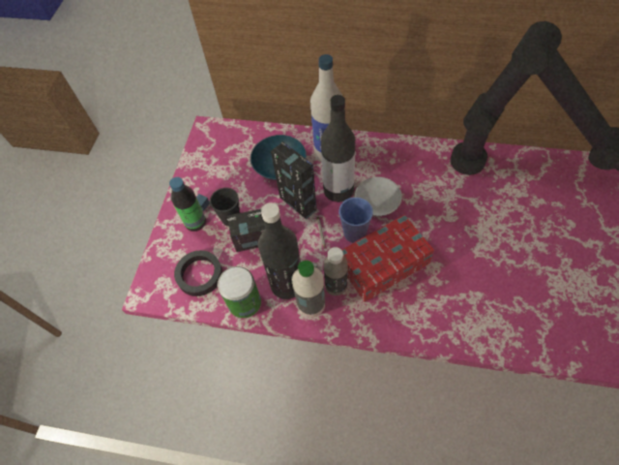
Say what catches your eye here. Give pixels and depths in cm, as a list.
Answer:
- box (386, 257): 104.1 cm
- can (240, 292): 97.4 cm
- bottle (338, 154): 104.5 cm

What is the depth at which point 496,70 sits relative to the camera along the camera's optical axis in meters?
1.281

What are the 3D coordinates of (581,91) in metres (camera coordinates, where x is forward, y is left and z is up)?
(0.966, -0.536, 0.277)

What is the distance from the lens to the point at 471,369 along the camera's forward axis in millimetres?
1845

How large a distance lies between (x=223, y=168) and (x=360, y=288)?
49.6 centimetres

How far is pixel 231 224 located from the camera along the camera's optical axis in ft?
3.605

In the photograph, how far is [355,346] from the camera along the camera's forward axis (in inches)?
40.44

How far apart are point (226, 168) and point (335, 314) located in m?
0.489

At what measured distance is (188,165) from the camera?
128.7 centimetres

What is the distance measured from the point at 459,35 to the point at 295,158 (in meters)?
0.544

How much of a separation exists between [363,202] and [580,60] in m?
0.670

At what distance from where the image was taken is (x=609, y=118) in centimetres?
135.3

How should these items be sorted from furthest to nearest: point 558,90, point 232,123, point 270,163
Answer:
point 232,123 → point 270,163 → point 558,90

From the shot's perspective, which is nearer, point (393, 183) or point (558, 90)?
point (558, 90)

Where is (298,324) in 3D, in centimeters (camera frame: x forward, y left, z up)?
(104.9, 2.4, -19.5)

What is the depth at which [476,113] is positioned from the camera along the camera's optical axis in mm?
1058

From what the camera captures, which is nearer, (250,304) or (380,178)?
(250,304)

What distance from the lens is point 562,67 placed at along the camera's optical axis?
0.918 meters
